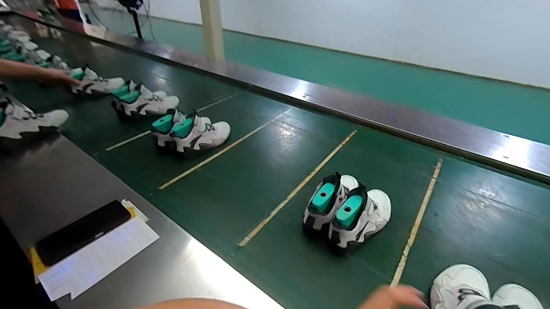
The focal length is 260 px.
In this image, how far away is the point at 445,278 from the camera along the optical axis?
19.48 inches

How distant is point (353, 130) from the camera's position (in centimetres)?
100.9

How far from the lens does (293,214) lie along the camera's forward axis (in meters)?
0.667

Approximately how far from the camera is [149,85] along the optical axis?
4.735 feet

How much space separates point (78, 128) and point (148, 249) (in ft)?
2.908

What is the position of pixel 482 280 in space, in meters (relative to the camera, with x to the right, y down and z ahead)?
(0.392, 0.237, 0.473)

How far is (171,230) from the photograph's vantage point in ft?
1.927

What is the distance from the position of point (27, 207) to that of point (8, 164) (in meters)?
0.153

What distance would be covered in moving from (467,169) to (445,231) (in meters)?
0.294

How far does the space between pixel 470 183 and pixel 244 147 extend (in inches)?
28.36

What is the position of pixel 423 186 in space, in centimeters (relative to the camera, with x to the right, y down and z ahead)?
(44.3, 9.6, 75.3)

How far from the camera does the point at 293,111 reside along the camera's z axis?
1.165m

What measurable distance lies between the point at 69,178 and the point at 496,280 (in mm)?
1246

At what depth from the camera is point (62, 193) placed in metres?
0.905

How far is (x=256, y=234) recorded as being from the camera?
615mm

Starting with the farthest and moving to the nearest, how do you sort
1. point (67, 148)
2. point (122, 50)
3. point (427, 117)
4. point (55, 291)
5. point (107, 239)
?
point (122, 50), point (427, 117), point (67, 148), point (107, 239), point (55, 291)

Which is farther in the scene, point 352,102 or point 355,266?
point 352,102

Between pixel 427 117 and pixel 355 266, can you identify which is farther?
pixel 427 117

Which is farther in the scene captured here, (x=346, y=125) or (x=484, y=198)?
(x=346, y=125)

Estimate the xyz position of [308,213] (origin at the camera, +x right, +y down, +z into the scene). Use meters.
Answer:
(0.077, 0.133, 0.572)

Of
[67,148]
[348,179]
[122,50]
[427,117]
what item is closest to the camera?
[348,179]

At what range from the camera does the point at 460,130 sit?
0.940 m

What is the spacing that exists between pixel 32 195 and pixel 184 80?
87.4 centimetres
